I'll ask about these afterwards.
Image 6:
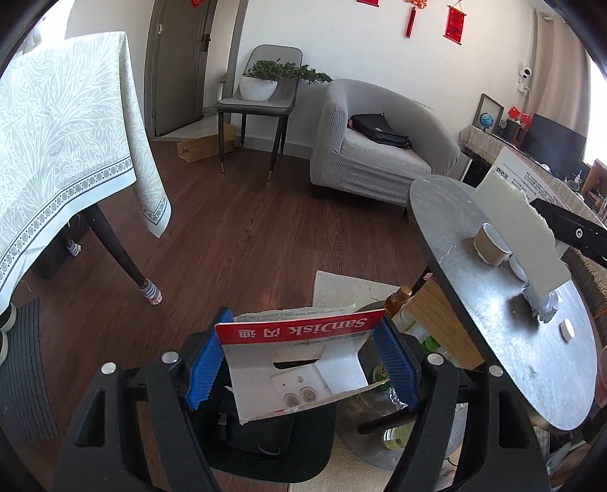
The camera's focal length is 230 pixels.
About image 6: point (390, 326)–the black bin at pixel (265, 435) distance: 52.8 centimetres.
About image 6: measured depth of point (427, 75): 106.5 centimetres.
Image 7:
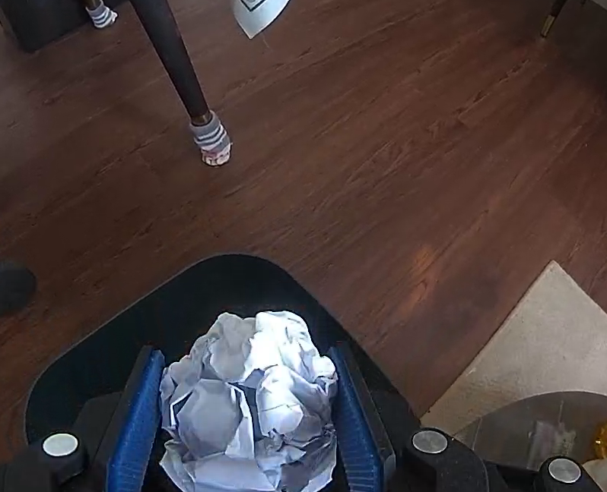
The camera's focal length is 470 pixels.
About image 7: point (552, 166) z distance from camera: 77.6 centimetres.
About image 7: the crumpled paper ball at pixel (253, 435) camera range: 9.5 centimetres.
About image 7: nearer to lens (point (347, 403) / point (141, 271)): Point (347, 403).
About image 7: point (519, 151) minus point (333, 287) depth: 15.2 centimetres.
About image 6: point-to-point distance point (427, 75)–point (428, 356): 177.7 centimetres.
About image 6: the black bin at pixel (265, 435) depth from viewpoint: 41.6 centimetres.
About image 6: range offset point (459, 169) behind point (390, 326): 121.4 centimetres.
